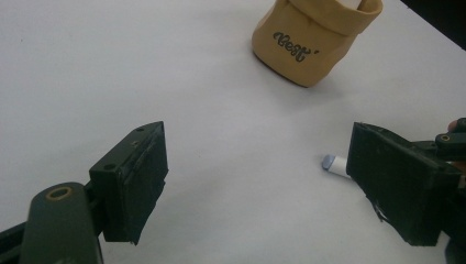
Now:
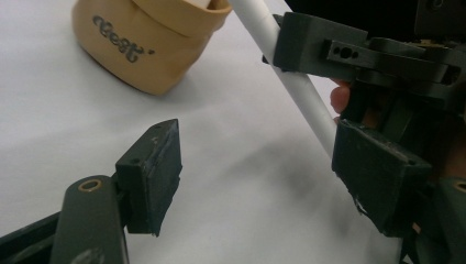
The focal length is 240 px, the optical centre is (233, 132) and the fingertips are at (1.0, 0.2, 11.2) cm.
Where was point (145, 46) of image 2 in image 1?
[312, 48]
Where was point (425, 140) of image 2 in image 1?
out of view
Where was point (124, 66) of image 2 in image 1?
[291, 66]
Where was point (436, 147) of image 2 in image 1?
out of view
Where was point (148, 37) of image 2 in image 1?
[316, 41]
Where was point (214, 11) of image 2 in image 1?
[371, 13]
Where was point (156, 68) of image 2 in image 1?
[317, 64]
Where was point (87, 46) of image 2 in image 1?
[262, 56]
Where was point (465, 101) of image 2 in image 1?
out of view
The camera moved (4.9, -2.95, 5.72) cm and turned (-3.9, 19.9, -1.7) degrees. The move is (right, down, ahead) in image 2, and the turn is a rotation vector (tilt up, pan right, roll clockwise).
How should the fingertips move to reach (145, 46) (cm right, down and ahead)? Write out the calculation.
Match in image 1: (312, 48)
Lens distortion: small
Corrected for the turn = (312, 48) rotated by (3.9, -19.9, 1.7) degrees = (229, 35)
Disparity in x = 229 − 145 = 84 px
Pixels from centre = 229 − 233 = -4 px
Depth = (focal length × move right − pixels from centre × move ahead) ÷ disparity = (240 × 4.9 − (-4) × 5.72) ÷ 84 = (1176 − (-22.88)) ÷ 84 = 1198.88 ÷ 84 = 14.3 cm
Right of the camera = (x − centre x) × depth ÷ focal length = (145 − 233) × 14.3 ÷ 240 = -5.2 cm
Down from the camera = (y − centre y) × depth ÷ focal length = (46 − 132) × 14.3 ÷ 240 = -5.1 cm
Offset = (right, down, depth) − fingertips = (-5.2, -5.1, 14.3) − (1.0, 0.2, 11.2) = (-6.2, -5.3, 3.1) cm
Between the fingers? no
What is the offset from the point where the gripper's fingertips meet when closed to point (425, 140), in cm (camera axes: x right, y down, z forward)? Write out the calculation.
Match in image 1: out of view, so can't triangulate
Estimated depth ≈ 12.7 cm
Right of the camera ≈ 10.4 cm
Down from the camera ≈ 0.4 cm
Offset = (right, down, depth) − fingertips = (10.4, 0.4, 12.7) − (1.0, 0.2, 11.2) = (9.4, 0.2, 1.5) cm
Between the fingers? no
